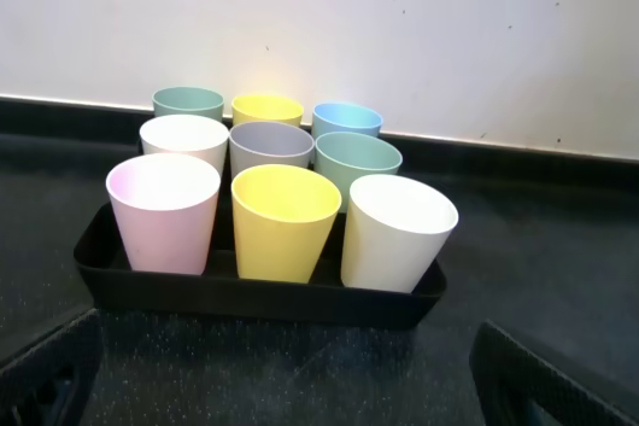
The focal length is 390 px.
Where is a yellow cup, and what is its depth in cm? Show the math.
Position in the image: (283, 221)
Opposite edges: (233, 219), (331, 226)
Apparent size = √((331 − 233)² + (226 − 219)²) = 98 px
Real size ≈ 6.7 cm
Distance = focal length × real size / apparent size = 390 × 6.7 / 98 = 26.7 cm
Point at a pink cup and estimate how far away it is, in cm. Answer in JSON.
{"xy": [164, 210], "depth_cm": 23.9}
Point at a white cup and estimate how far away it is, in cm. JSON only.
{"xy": [396, 231], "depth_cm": 25.1}
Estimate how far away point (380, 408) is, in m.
0.240
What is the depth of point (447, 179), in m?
0.528
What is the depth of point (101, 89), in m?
0.523
